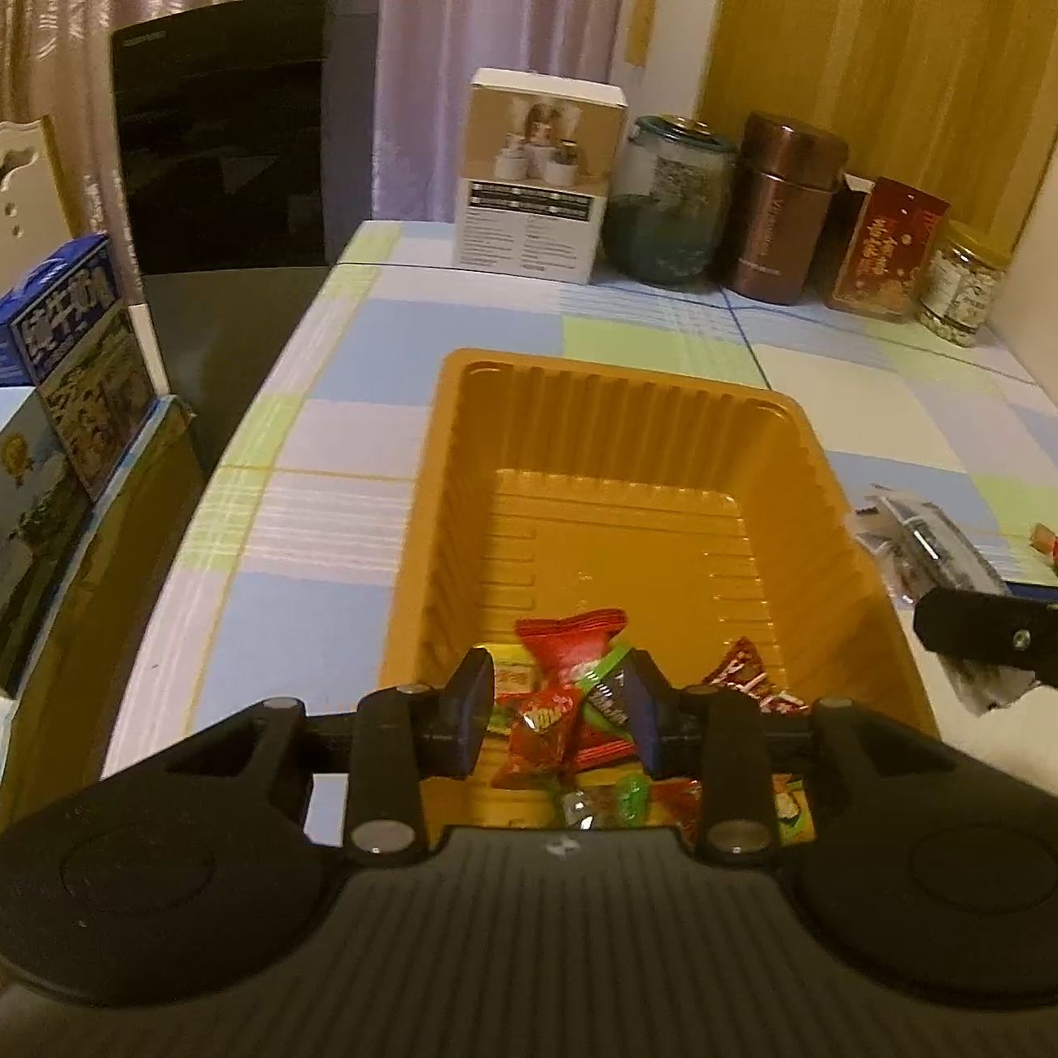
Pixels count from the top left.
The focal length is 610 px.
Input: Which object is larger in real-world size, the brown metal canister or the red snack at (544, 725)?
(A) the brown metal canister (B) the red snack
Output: A
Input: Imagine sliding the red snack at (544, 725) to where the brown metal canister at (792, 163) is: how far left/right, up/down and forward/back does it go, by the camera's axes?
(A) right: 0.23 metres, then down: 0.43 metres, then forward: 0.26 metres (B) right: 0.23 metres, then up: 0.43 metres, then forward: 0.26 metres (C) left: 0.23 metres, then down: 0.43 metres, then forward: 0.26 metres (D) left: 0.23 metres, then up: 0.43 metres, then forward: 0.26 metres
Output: B
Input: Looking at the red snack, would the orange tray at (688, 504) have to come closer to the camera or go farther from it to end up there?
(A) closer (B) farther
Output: A
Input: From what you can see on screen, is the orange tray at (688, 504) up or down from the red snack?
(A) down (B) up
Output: B
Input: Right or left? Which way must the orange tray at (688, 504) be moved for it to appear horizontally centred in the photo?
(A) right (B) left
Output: B
